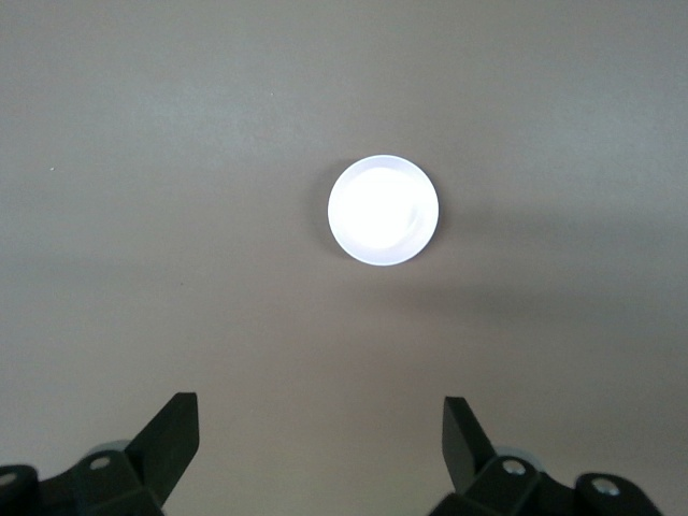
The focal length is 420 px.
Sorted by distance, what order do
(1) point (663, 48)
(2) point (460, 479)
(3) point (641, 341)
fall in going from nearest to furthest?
(2) point (460, 479) < (1) point (663, 48) < (3) point (641, 341)

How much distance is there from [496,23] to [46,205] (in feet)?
1.882

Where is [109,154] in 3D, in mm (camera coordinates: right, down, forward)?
(-288, -131, 500)

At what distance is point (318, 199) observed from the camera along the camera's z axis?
19.61 inches

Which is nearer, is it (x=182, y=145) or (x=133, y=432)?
(x=182, y=145)

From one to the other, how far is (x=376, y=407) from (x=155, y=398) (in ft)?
0.997

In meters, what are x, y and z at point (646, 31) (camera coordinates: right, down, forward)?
(0.317, -0.245, 0.439)

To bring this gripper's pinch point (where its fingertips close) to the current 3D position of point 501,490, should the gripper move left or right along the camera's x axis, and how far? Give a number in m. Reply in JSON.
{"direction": "right", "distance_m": 0.046}

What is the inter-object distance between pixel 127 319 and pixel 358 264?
31.4 cm

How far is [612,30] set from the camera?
440 millimetres

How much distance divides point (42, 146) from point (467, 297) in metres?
0.550

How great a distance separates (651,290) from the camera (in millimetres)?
497

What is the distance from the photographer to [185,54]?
470mm

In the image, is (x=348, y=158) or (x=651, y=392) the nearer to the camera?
(x=348, y=158)

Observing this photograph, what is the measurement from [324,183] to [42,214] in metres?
0.360

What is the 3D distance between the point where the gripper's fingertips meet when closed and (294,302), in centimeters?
36.9

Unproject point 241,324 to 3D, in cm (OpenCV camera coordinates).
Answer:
(-13.7, 7.9, 53.8)

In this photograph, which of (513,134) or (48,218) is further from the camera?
(48,218)

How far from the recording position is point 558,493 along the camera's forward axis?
102mm

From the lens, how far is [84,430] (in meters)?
0.587

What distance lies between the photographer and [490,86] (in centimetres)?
46.0

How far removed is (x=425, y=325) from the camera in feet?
1.721

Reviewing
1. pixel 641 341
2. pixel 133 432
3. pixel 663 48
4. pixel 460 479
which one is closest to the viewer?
pixel 460 479

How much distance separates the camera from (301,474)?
0.582 m

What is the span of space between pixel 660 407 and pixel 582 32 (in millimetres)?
464

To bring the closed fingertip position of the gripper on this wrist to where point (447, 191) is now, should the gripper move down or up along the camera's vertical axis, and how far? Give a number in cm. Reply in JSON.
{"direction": "up", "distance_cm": 14.5}

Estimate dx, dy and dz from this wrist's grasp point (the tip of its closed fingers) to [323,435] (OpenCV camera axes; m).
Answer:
(-0.023, 0.174, 0.403)
